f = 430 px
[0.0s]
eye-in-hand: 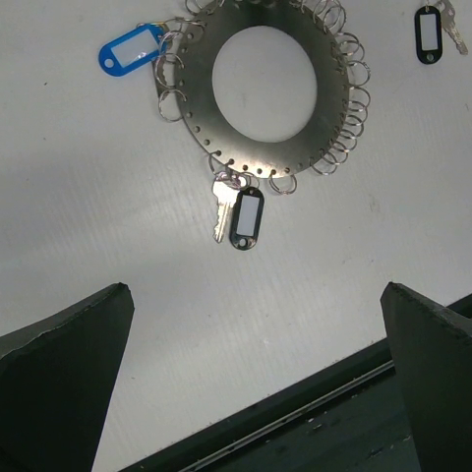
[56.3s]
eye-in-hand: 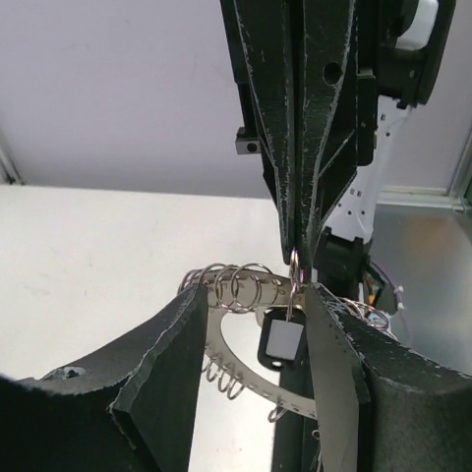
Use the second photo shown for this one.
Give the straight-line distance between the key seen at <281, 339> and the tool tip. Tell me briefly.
5 cm in a straight line.
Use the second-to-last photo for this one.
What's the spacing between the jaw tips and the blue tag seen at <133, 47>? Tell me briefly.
About 22 cm.
